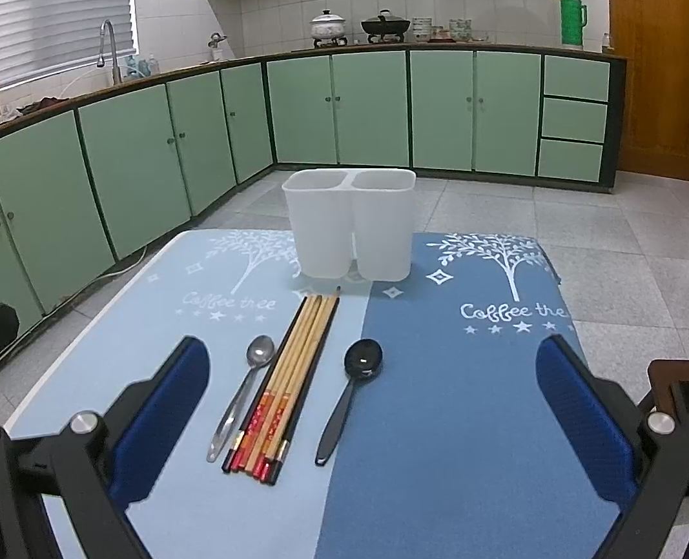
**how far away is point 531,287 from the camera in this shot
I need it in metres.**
0.443 m

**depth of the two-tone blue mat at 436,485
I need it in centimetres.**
26.0 cm

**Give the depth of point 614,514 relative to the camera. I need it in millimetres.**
200 mm

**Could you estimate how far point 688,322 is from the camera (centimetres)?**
96.2 cm

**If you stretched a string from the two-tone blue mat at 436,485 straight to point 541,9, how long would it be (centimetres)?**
266.9 cm

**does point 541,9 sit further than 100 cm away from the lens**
yes

